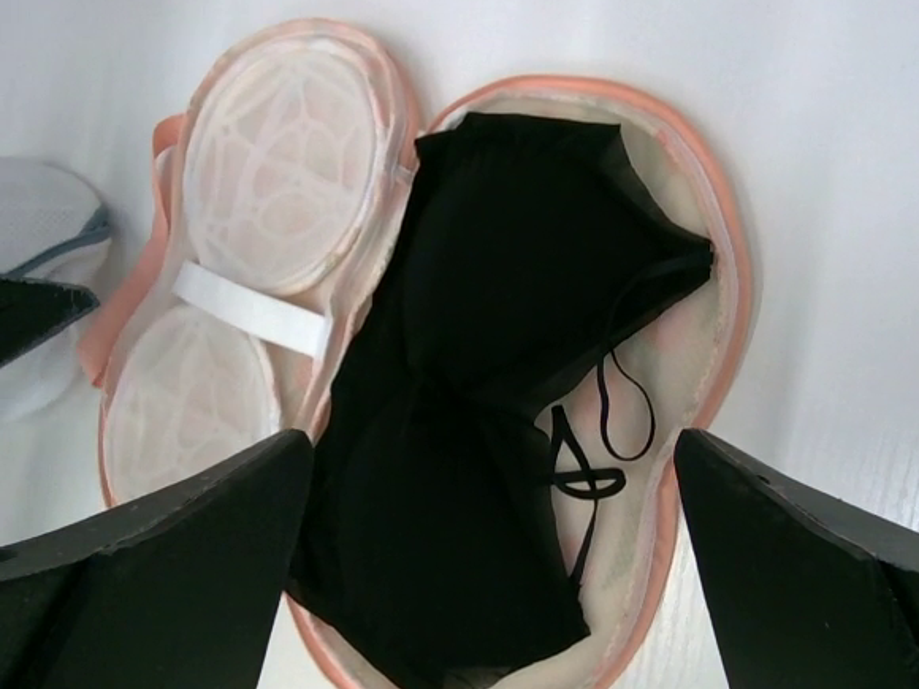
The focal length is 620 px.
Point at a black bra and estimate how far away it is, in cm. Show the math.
Pixel: (536, 257)
Edges: (399, 685), (593, 123)
Size in pixels = sqrt((593 - 399)^2 + (685 - 123)^2) = 595 px
Real size: about 27.9 cm
Depth = focal length * real size / size in pixels = 620 * 27.9 / 595 = 29.1 cm
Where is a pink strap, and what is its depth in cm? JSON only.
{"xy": [97, 344], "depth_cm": 41.2}
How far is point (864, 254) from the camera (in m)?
0.239
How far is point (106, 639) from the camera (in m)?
0.073
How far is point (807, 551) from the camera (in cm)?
8.8
